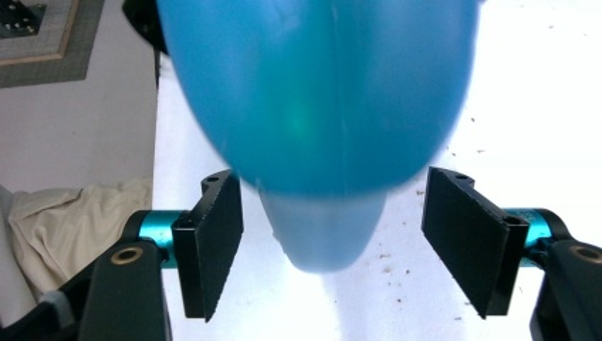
(1) I need to know: is the spot at pixel (77, 250) over 200mm from the camera? (yes/no)
Solution: yes
(2) Find the depth of the spot at pixel (456, 323).
Solution: Its depth is about 217mm.
(3) How far from the spot at pixel (374, 257) is the spot at pixel (77, 250)?
Solution: They're about 345mm apart.
